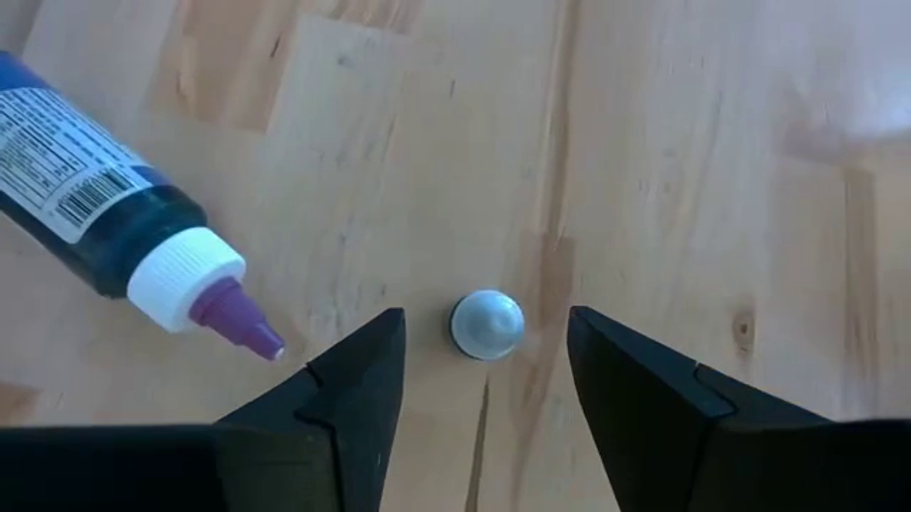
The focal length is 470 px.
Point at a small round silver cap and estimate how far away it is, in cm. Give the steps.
Position in the image: (487, 324)
Edge pixels: (450, 325), (523, 325)
Apparent size = 523 - 450 = 73 px
True size ≈ 2.3 cm
Distance = focal length × true size / apparent size = 470 × 2.3 / 73 = 14.8 cm
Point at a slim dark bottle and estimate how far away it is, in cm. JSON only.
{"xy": [86, 178], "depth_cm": 11.7}
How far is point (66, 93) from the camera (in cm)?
15.5
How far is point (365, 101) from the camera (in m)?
0.163
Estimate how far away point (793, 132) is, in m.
0.172
